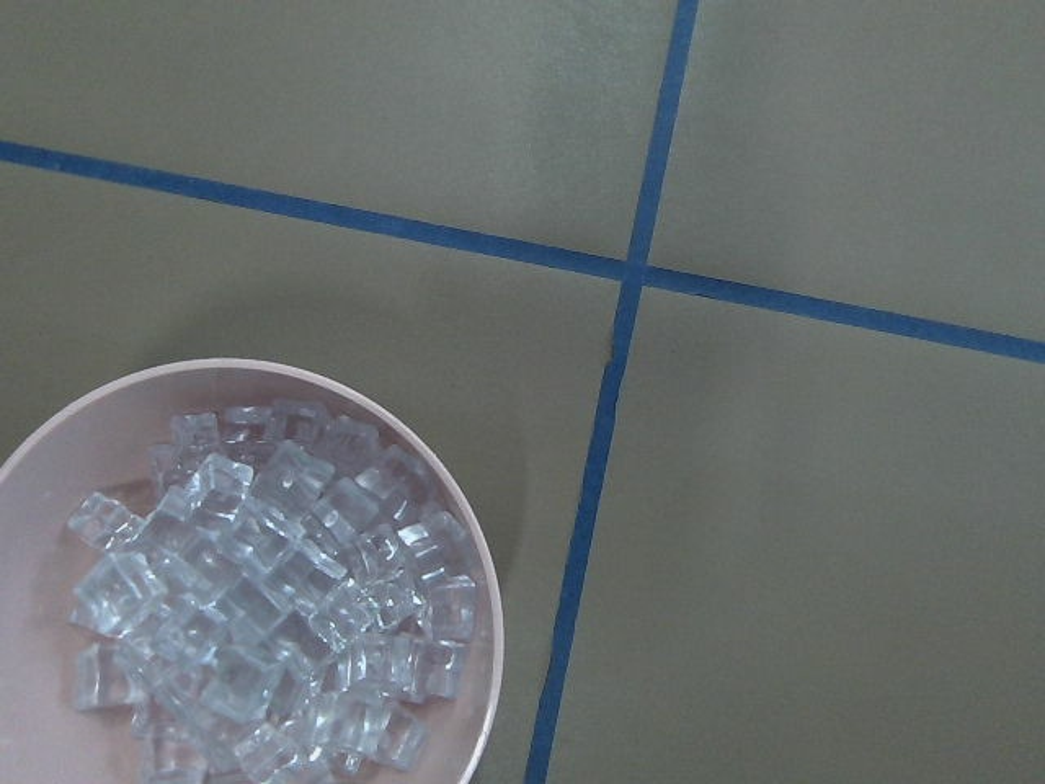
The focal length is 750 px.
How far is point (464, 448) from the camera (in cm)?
36.5
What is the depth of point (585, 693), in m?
0.359
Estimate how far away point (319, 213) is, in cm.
36.9
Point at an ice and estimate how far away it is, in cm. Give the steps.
Pixel: (103, 521)
Endpoints: (82, 503), (125, 541)
Size in pixels = sqrt((125 - 82)^2 + (541 - 503)^2) = 57 px
Physical size: about 2.5 cm
Distance from the camera = focal length * physical size / size in pixels = 750 * 2.5 / 57 = 32.9 cm
